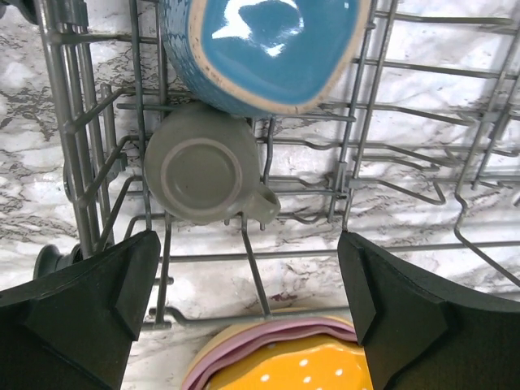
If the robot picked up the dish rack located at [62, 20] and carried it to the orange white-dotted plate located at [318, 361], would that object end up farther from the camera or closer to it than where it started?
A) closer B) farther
B
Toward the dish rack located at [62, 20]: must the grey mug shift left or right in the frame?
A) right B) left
B
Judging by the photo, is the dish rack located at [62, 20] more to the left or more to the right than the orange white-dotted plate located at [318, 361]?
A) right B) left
B
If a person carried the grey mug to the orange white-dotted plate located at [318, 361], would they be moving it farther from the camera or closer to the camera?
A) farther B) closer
A
